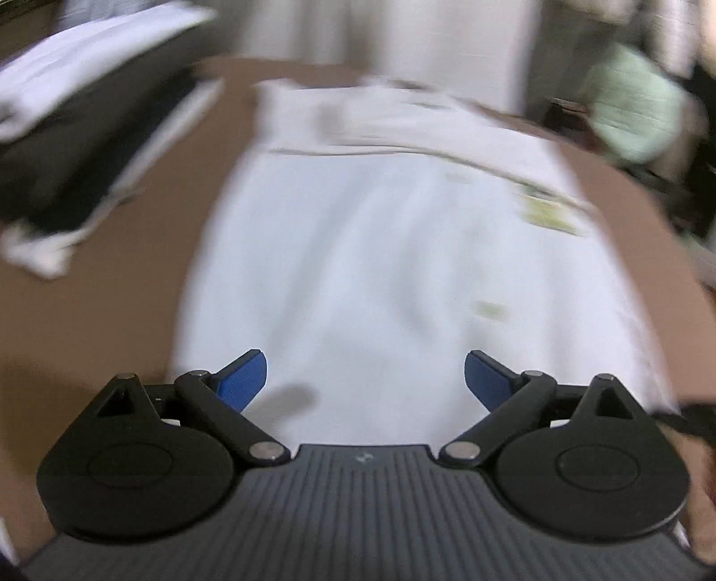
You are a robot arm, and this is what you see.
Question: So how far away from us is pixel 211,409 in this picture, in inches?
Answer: 3.1 inches

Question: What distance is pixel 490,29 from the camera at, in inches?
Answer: 25.3 inches

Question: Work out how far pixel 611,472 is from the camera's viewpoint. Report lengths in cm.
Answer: 4.7 centimeters

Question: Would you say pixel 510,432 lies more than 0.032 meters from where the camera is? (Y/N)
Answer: Y

